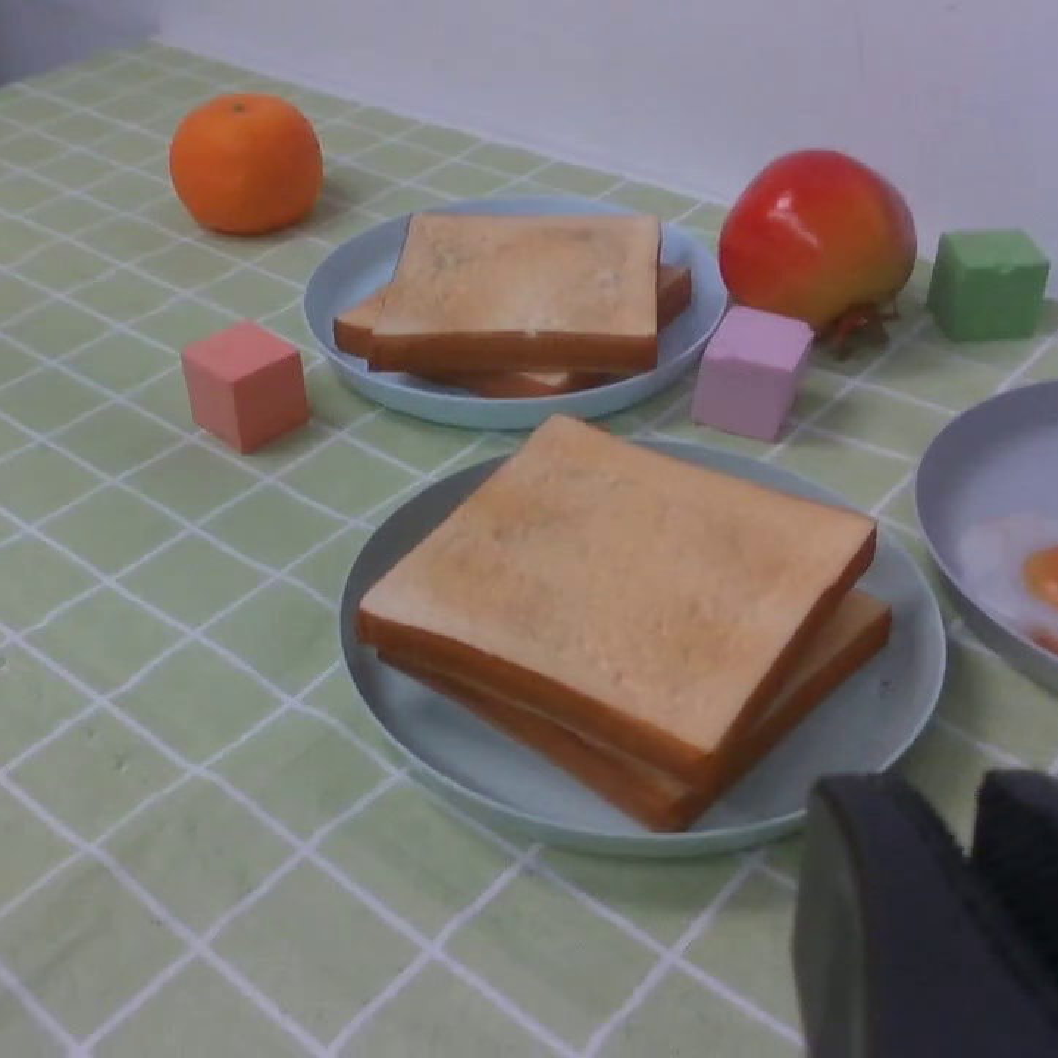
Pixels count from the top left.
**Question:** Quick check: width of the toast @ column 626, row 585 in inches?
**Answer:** Looks like 4.5 inches.

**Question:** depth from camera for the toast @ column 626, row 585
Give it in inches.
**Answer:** 15.4 inches or so.

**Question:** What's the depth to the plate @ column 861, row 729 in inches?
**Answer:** 15.6 inches.

